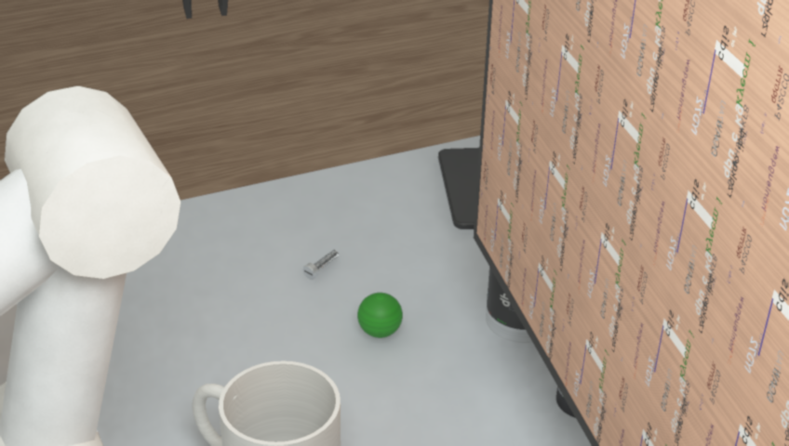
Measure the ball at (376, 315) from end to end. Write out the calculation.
Real span ≈ 3.8 cm
Edges: (357, 315), (402, 315)
Span in the image = 402 − 357 = 45 px
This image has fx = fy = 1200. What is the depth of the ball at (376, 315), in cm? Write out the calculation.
Distance from the camera = focal length × real span / span in the image = 1200 × 3.8 / 45 = 101.3 cm
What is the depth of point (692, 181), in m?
0.599
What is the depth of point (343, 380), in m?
1.005
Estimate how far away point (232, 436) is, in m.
0.825
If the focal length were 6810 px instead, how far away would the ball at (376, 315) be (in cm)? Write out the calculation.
Distance from the camera = focal length × real span / span in the image = 6810 × 3.8 / 45 = 575.1 cm
